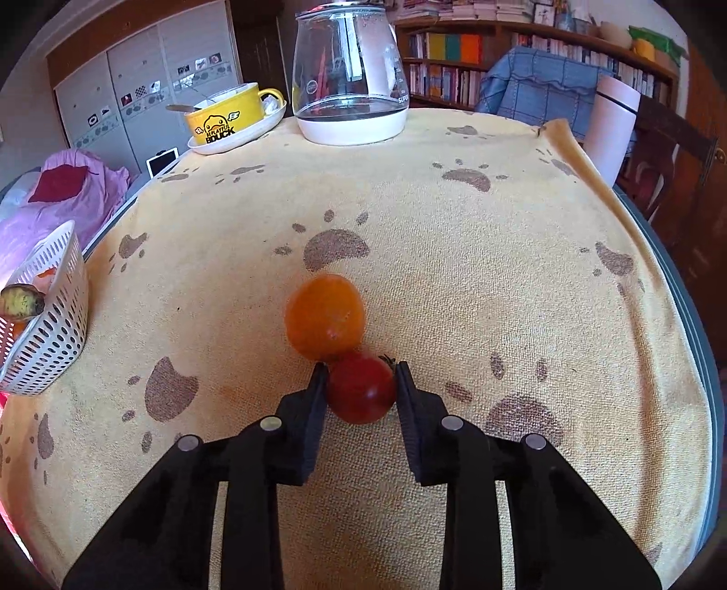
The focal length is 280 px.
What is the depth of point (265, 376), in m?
0.13
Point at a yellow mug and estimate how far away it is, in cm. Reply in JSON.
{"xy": [233, 109], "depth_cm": 31.1}
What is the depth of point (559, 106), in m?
0.60
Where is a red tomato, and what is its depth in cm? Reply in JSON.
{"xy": [362, 392], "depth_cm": 10.0}
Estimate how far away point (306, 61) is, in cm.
24.3
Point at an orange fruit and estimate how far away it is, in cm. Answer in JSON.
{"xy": [324, 314], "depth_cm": 11.7}
